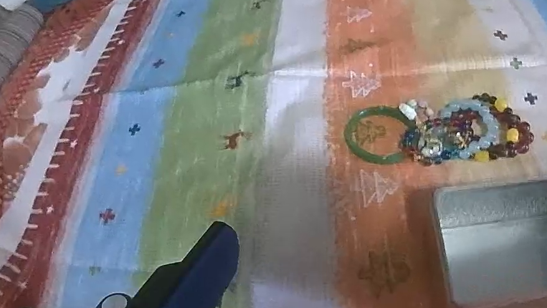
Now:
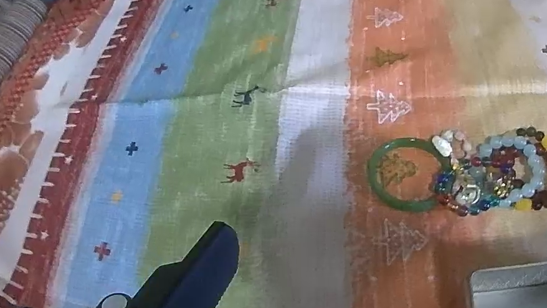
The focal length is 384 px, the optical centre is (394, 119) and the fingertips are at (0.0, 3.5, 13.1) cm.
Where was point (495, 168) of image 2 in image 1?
[454, 126]
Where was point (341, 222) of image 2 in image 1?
[323, 174]
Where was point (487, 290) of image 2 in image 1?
[454, 226]
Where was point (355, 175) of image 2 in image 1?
[334, 137]
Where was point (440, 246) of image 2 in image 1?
[410, 190]
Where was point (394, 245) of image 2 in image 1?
[369, 190]
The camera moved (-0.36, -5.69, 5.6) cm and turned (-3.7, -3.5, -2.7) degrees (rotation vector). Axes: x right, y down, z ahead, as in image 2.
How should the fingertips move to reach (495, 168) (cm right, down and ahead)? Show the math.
Same point in image 1: (454, 126)
Lens distortion: small
Corrected for the turn = (454, 126) rotated by (3.7, 3.5, 2.7) degrees = (479, 105)
Disparity in y = 105 − 168 = -63 px
Pixels from centre = 105 − 119 = -14 px
Depth = (focal length × move down − pixels from centre × move ahead) ÷ disparity = (384 × (-5.69) − (-14) × 5.6) ÷ (-63) = (-2184.96 − (-78.4)) ÷ (-63) = -2106.56 ÷ (-63) = 33.4 cm
Right of the camera ≈ 9.0 cm
Down from the camera ≈ 4.3 cm
From the fingertips = (right, down, depth) − fingertips = (9.0, 4.3, 33.4) − (0.0, 3.5, 13.1) = (9.0, 0.8, 20.3) cm
Between the fingers? no
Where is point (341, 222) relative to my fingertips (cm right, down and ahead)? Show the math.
Same point in image 1: (323, 174)
Lens distortion: small
Corrected for the turn = (323, 174) rotated by (3.7, 3.5, 2.7) degrees = (346, 146)
Disparity in y = 146 − 222 = -76 px
Pixels from centre = 146 − 119 = 27 px
Depth = (focal length × move down − pixels from centre × move ahead) ÷ disparity = (384 × (-5.69) − 27 × 5.6) ÷ (-76) = (-2184.96 − 151.2) ÷ (-76) = -2336.16 ÷ (-76) = 30.7 cm
Right of the camera ≈ -4.4 cm
Down from the camera ≈ 8.5 cm
From the fingertips = (right, down, depth) − fingertips = (-4.4, 8.5, 30.7) − (0.0, 3.5, 13.1) = (-4.4, 5.0, 17.6) cm
Between the fingers? no
